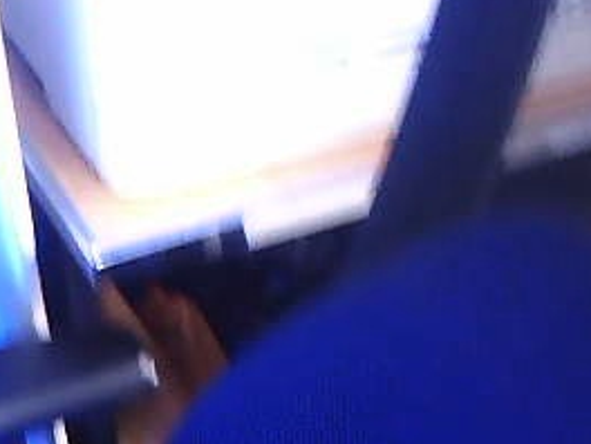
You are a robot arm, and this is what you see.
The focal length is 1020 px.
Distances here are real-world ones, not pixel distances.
Input: Between the spot at pixel column 104, row 48 and the spot at pixel column 247, row 48, what's the distance? Round it. Write numbers in words.
Output: nine centimetres
Input: distance from camera to the spot at pixel column 502, row 297? Round it. Write numbers in words.
Output: forty-one centimetres
Input: How far from the camera would you say the spot at pixel column 104, row 48 is? Round it. Write numbers in words.
Output: fifty-nine centimetres
Input: Would you say the spot at pixel column 247, row 48 lies more than 80 centimetres from where the camera is? Reply YES or NO.
Output: NO
Input: does the spot at pixel column 278, row 198 exceed 200 centimetres in distance from the camera
Reply YES or NO.
Output: NO
Input: Is the camera more than 30 centimetres away from the spot at pixel column 354, row 77? Reply YES or NO.
Output: YES
Input: What's the straight distance from the spot at pixel column 193, row 247 over to the spot at pixel column 502, row 297? Round it. Write numbers in words.
Output: twenty-six centimetres
